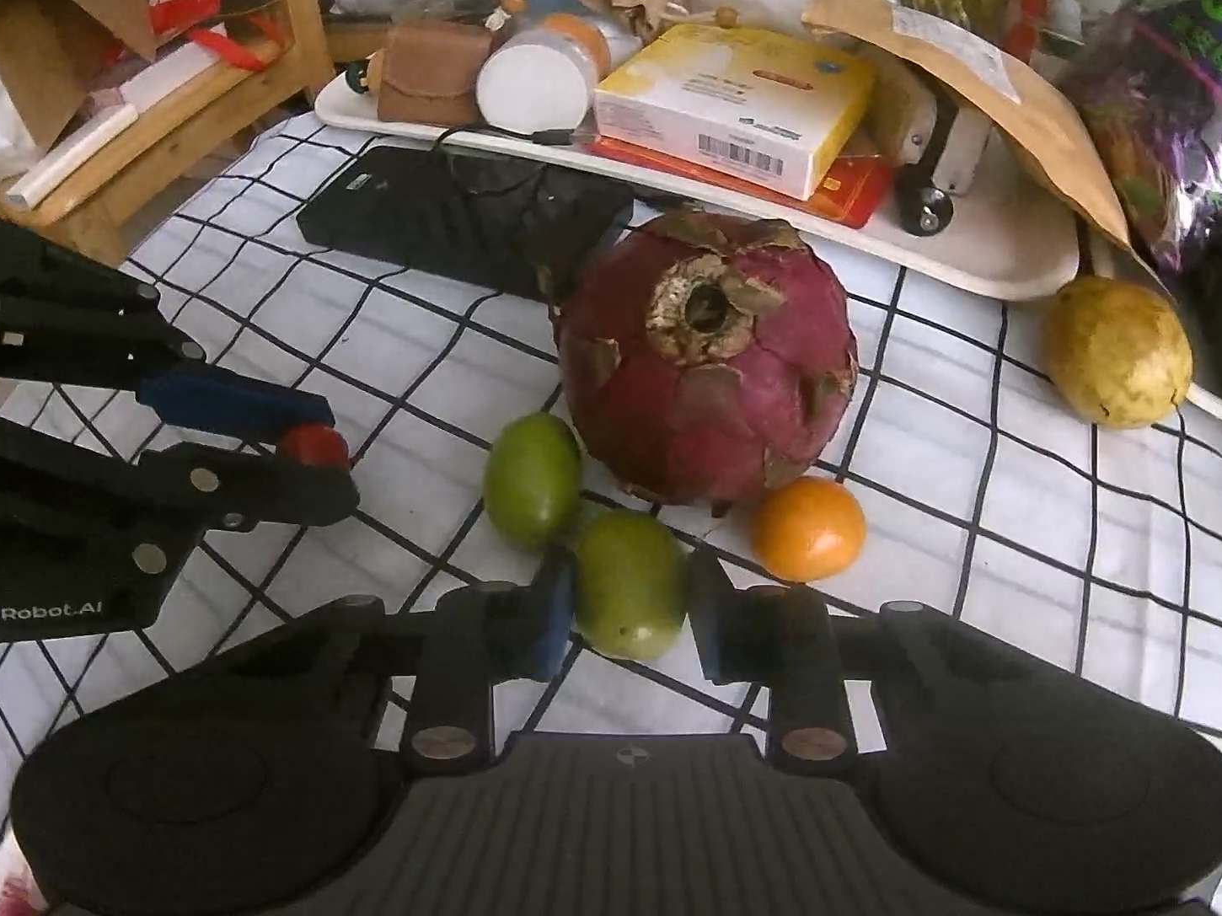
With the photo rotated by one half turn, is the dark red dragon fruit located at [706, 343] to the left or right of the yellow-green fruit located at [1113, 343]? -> right
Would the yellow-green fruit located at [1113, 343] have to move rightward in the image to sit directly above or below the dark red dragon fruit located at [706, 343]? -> no
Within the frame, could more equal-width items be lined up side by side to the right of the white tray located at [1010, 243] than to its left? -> no
